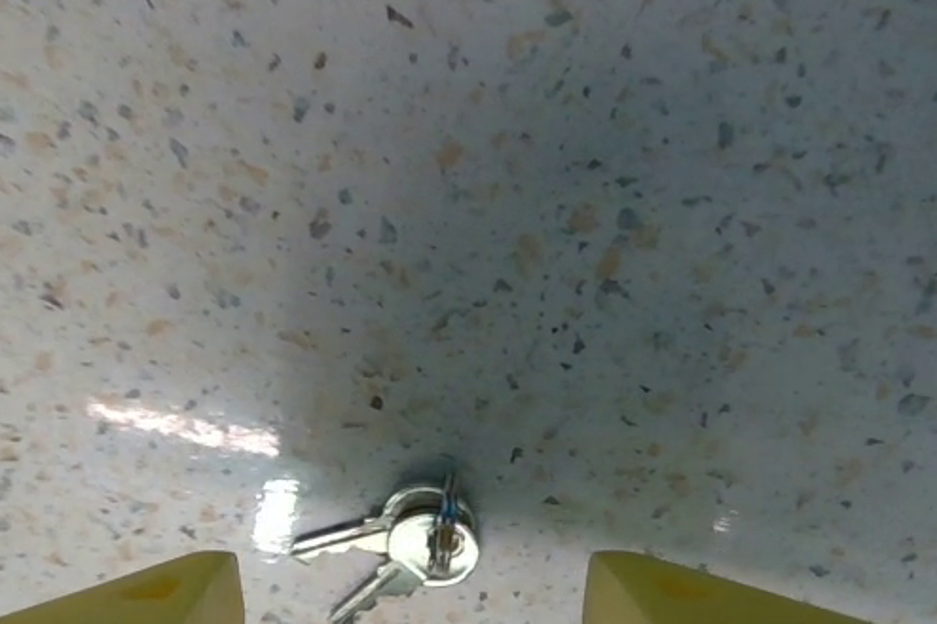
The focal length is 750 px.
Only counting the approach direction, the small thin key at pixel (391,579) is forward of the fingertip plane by 20 millimeters.
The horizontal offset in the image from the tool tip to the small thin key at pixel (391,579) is 3 millimeters to the left.
